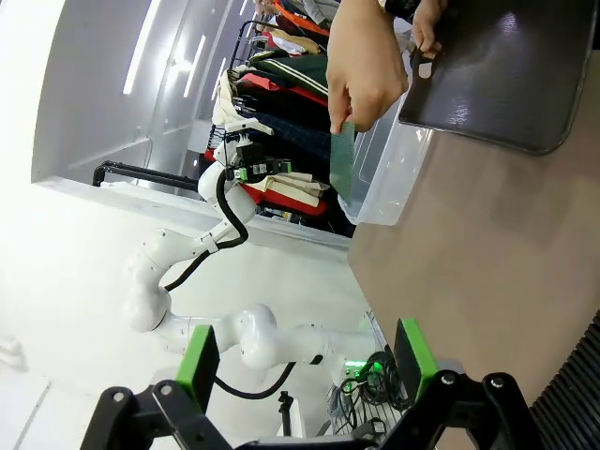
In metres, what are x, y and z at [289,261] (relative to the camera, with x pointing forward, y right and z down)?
(2.002, -0.070, 0.167)

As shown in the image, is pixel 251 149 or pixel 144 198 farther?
pixel 144 198

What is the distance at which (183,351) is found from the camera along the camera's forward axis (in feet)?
2.808

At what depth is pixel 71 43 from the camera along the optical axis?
1562mm

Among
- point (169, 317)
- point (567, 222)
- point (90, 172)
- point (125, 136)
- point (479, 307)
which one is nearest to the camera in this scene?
point (567, 222)

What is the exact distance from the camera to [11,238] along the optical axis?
1.764 m

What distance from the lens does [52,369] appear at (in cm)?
221.0

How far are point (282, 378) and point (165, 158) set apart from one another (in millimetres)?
4863

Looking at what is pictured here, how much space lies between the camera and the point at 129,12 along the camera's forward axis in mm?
2140

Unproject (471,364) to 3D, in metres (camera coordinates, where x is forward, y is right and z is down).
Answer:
(0.406, 0.238, 0.183)

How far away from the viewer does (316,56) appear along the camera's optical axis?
65.33 inches

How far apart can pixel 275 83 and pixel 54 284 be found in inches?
78.10

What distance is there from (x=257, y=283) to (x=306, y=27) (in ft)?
7.852

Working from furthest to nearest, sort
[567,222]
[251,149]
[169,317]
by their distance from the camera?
[169,317]
[251,149]
[567,222]

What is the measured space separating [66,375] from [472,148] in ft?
10.549

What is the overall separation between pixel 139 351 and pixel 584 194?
2.567 m

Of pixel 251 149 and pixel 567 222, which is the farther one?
pixel 251 149

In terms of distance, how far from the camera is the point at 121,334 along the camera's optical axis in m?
2.098

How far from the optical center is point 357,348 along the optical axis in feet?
3.060

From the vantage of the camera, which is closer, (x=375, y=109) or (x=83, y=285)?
(x=375, y=109)

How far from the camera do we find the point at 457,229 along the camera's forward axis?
1.723ft

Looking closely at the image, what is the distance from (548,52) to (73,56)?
96.97 inches

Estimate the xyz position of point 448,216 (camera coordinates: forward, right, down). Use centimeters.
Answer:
(55.7, 26.0, -3.0)
